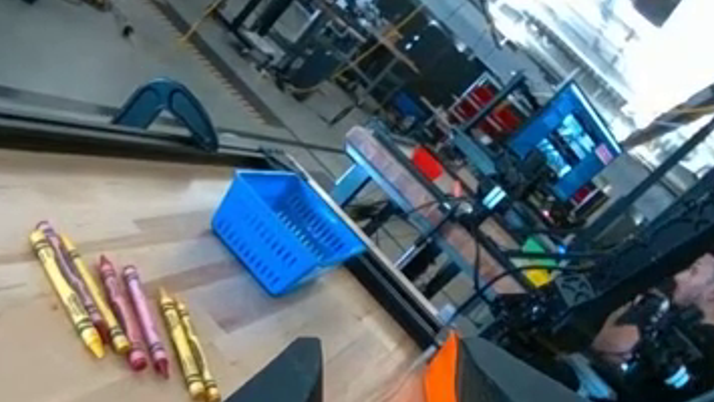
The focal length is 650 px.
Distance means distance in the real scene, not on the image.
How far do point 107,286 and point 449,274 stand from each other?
1.481 m

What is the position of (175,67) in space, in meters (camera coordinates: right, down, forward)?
(-1.137, -0.829, 4.128)

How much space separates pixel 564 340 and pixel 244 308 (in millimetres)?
381

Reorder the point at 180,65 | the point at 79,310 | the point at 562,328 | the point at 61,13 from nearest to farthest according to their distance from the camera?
the point at 79,310 → the point at 562,328 → the point at 61,13 → the point at 180,65

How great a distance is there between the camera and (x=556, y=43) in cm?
439.9

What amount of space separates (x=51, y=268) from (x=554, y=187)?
2.681 metres

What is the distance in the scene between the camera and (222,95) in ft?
14.350

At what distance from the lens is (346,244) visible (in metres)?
0.669

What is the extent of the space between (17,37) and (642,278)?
9.172 ft

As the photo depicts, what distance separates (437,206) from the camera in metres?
1.779

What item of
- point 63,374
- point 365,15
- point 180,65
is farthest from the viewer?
point 365,15

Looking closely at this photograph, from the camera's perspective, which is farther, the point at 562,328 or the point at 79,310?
the point at 562,328

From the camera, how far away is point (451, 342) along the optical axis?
69.2 centimetres

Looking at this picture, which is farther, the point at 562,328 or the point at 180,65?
the point at 180,65

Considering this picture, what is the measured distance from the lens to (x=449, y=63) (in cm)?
454.1

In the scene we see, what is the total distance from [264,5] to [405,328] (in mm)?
4302

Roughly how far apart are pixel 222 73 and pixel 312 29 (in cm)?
72.7

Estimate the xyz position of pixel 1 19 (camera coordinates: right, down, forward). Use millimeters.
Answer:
(-1507, -766, 2768)

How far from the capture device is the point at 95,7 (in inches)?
151.11

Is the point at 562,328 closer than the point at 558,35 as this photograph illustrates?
Yes

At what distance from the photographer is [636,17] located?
4256 millimetres

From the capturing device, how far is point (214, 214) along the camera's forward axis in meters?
0.604

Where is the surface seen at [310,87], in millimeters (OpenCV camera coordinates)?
(-338, -805, 4766)
